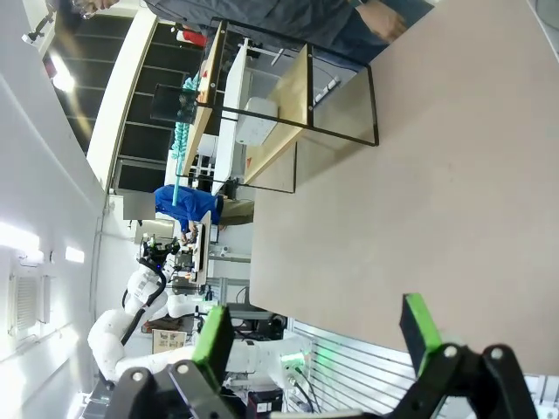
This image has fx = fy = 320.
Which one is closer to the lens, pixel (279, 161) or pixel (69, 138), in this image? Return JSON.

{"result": "pixel (279, 161)"}

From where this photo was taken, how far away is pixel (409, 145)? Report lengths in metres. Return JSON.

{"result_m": 0.489}

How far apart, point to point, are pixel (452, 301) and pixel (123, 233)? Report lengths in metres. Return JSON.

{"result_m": 5.557}

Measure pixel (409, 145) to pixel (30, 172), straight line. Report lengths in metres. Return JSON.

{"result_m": 3.004}

